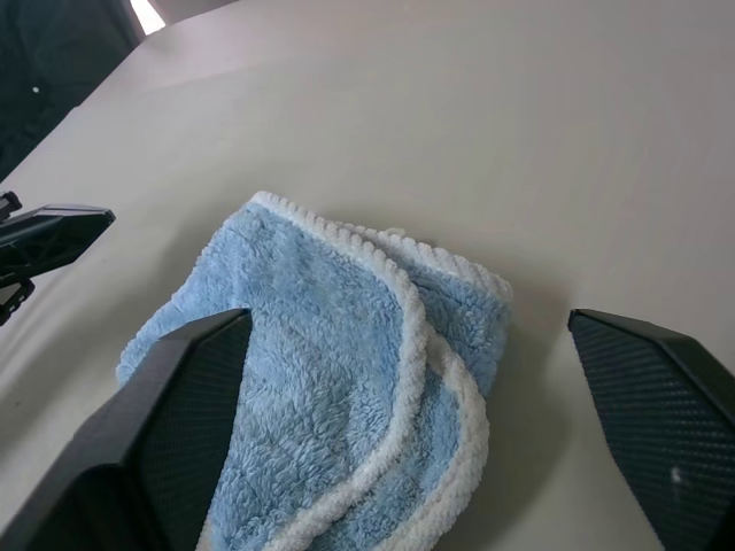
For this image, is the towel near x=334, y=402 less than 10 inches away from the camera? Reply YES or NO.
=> YES
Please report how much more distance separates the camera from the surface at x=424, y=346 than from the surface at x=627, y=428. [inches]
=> 2 inches
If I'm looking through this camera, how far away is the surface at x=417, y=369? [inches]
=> 5 inches
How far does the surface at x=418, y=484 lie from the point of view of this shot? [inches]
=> 5 inches
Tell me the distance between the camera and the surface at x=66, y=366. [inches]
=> 11 inches
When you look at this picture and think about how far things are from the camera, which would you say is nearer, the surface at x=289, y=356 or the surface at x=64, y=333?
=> the surface at x=289, y=356
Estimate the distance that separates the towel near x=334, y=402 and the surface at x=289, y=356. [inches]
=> 1 inch
